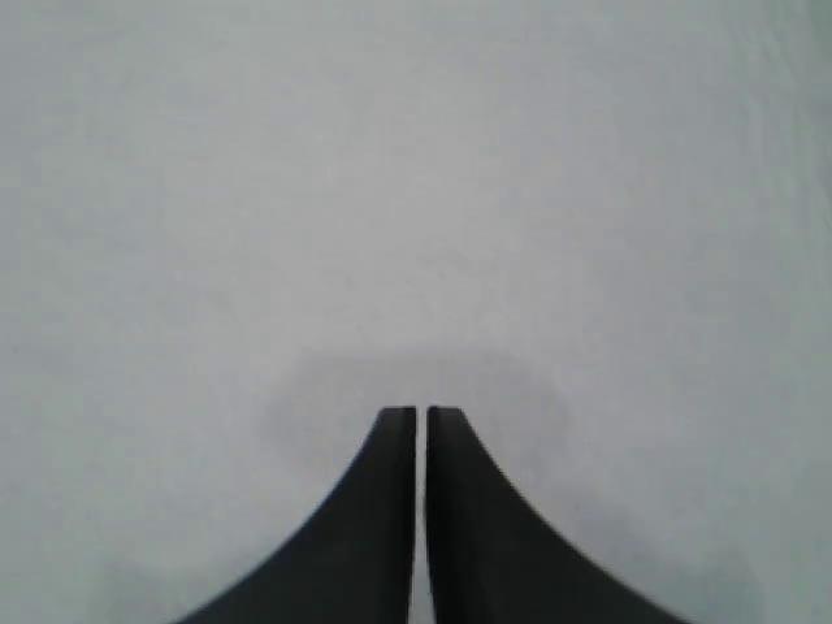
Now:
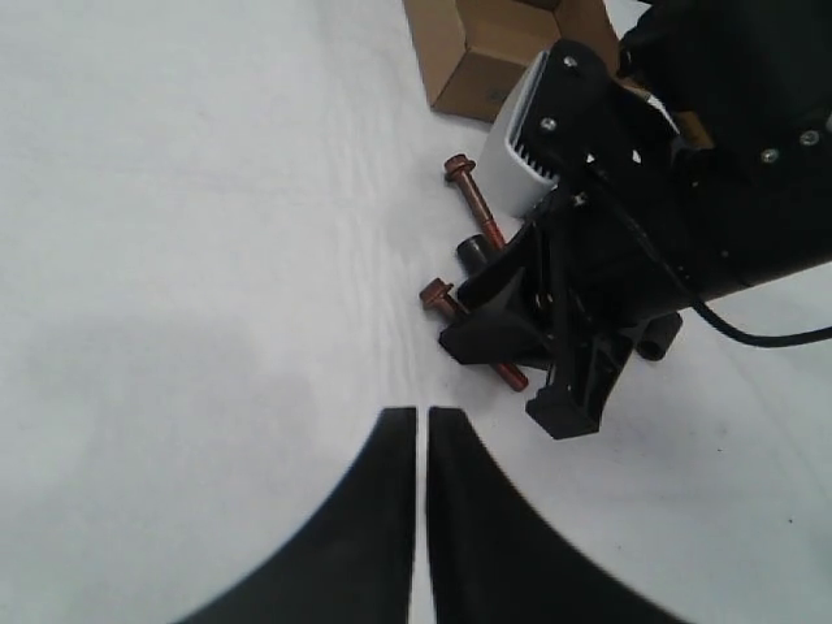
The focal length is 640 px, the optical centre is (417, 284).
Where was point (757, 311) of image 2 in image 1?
out of view
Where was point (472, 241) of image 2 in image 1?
out of view
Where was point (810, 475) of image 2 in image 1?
out of view
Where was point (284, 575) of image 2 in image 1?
on the gripper
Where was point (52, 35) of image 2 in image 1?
out of view
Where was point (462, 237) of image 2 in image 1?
out of view
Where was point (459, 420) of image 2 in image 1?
on the gripper
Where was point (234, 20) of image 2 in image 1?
out of view
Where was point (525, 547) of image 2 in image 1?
on the gripper
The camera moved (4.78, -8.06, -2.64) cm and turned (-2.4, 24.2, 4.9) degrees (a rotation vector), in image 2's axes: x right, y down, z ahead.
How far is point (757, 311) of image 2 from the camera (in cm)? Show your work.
Match in image 1: out of view, so can't triangulate
Depth by eye ≈ 49.0 cm
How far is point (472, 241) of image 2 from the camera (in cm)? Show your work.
Match in image 1: out of view, so can't triangulate
Depth by eye ≈ 37.2 cm
